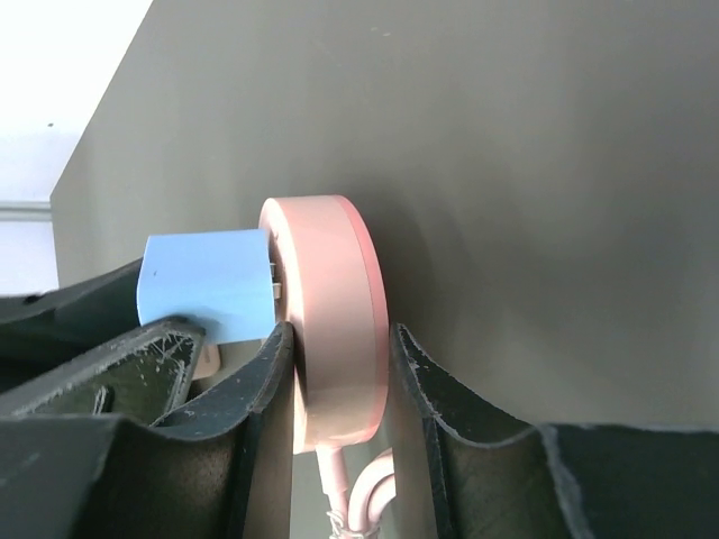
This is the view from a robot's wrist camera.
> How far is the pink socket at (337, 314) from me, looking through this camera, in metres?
0.133
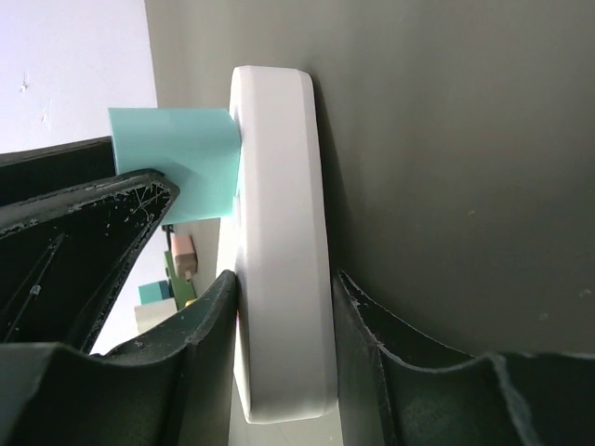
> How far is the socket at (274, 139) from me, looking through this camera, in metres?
0.135
